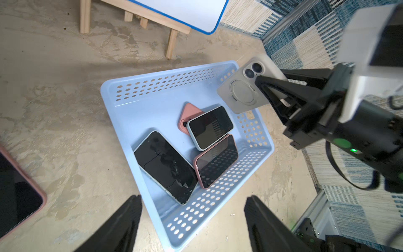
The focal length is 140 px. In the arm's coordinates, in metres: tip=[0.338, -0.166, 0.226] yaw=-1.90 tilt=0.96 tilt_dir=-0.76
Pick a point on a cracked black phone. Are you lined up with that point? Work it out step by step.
Cracked black phone: pixel (166, 166)
Where the gripper would land if lowered straight down: (150, 192)
Gap right in the picture ≈ 0.046 m
Gap up in the picture ≈ 0.040 m
Picture right, in the arm's axes = (cos(yaw), sin(yaw)) = (cos(-1.90), sin(-1.90)) = (-0.323, -0.946)
Picture up, in the arm's axes = (-sin(yaw), cos(yaw)) = (0.946, -0.323)
Move = gap right × picture right + gap up × picture up = 0.046 × (-0.323, -0.946) + 0.040 × (0.946, -0.323) = (0.023, -0.056) m
Target = tip + move = (0.338, -0.166) + (0.023, -0.056) = (0.361, -0.222) m
Length of the move = √(0.023² + (-0.056)²) = 0.061 m
Lined up (within 0.02 m)? 0.061 ≥ 0.02, so no
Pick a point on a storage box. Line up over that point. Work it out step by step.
Storage box: pixel (166, 78)
Where the gripper would land if lowered straight down: (150, 192)
Gap right in the picture ≈ 0.013 m
Gap up in the picture ≈ 0.190 m
Picture right, in the arm's axes = (cos(yaw), sin(yaw)) = (cos(-1.90), sin(-1.90)) = (-0.323, -0.946)
Picture up, in the arm's axes = (-sin(yaw), cos(yaw)) = (0.946, -0.323)
Move = gap right × picture right + gap up × picture up = 0.013 × (-0.323, -0.946) + 0.190 × (0.946, -0.323) = (0.176, -0.074) m
Target = tip + move = (0.338, -0.166) + (0.176, -0.074) = (0.514, -0.240) m
Length of the move = √(0.176² + (-0.074)²) = 0.191 m
Already lined up (within 0.02 m)? 0.191 ≥ 0.02, so no
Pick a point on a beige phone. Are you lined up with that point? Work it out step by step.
Beige phone: pixel (244, 91)
Where the gripper would land if lowered straight down: (150, 192)
Gap right in the picture ≈ 0.140 m
Gap up in the picture ≈ 0.158 m
Picture right, in the arm's axes = (cos(yaw), sin(yaw)) = (cos(-1.90), sin(-1.90)) = (-0.323, -0.946)
Picture up, in the arm's axes = (-sin(yaw), cos(yaw)) = (0.946, -0.323)
Move = gap right × picture right + gap up × picture up = 0.140 × (-0.323, -0.946) + 0.158 × (0.946, -0.323) = (0.104, -0.183) m
Target = tip + move = (0.338, -0.166) + (0.104, -0.183) = (0.442, -0.349) m
Length of the move = √(0.104² + (-0.183)²) = 0.210 m
Lined up (within 0.02 m)? 0.210 ≥ 0.02, so no
